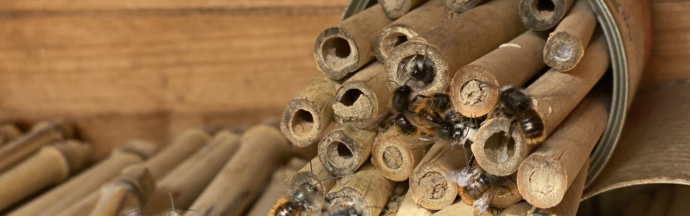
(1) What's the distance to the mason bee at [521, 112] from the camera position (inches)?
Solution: It's roughly 5.7 in from the lens.
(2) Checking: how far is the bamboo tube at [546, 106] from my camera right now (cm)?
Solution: That's 15.1 cm.
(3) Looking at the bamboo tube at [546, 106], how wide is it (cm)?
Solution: 1.0 cm
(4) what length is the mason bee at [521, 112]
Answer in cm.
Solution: About 1.3 cm.
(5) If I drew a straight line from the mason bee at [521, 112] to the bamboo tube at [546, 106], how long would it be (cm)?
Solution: approx 0.9 cm
